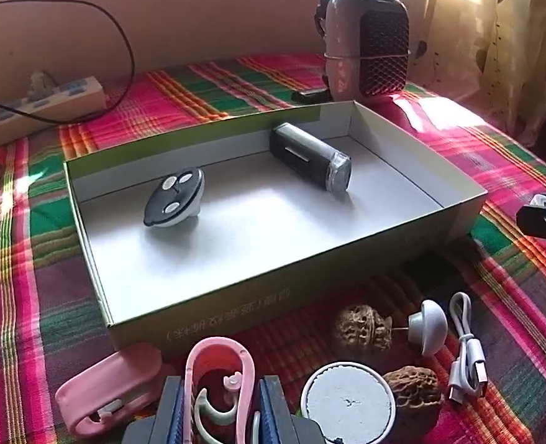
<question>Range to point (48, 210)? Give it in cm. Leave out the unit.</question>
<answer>23.7</answer>
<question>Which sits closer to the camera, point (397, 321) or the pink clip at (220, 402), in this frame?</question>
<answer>pink clip at (220, 402)</answer>
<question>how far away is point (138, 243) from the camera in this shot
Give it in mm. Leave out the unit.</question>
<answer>213</answer>
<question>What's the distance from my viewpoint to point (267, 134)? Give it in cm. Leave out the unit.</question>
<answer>29.5</answer>
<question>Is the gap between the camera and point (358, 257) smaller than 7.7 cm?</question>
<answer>No.</answer>
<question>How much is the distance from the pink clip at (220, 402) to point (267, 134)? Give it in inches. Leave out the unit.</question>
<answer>8.8</answer>
